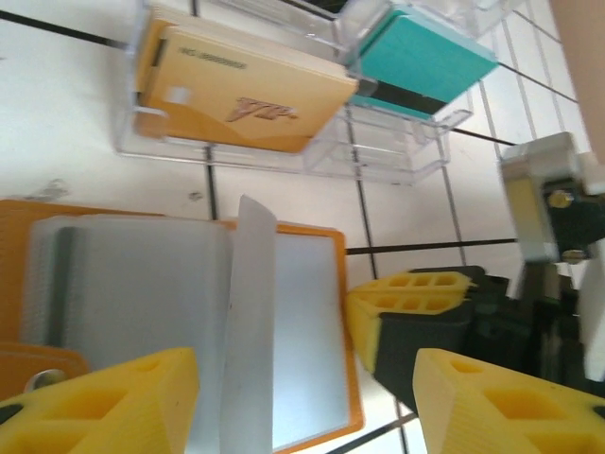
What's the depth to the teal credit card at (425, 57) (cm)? It's 18.9 centimetres away.
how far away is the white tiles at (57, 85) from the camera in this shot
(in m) Maybe 0.148 metres.
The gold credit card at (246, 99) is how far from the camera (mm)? It's about 158 millimetres away.
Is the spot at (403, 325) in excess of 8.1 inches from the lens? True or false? false
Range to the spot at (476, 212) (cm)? Looks like 31.3 centimetres.
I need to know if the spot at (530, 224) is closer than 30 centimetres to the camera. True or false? true
